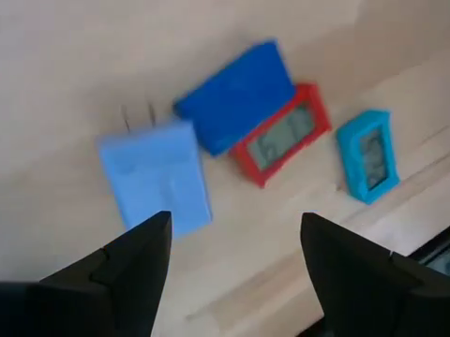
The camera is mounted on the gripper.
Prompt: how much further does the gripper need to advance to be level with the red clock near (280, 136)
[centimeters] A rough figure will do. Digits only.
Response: 8

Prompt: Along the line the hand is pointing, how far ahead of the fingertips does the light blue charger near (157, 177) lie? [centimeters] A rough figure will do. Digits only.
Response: 4

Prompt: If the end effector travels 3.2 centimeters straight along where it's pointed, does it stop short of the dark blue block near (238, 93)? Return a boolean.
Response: true

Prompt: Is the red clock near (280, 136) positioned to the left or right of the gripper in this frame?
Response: right

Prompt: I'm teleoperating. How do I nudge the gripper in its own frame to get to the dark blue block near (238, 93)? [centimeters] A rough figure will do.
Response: 1 right, 4 up and 7 forward

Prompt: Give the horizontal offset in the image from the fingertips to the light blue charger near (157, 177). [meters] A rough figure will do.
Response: 0.03 left

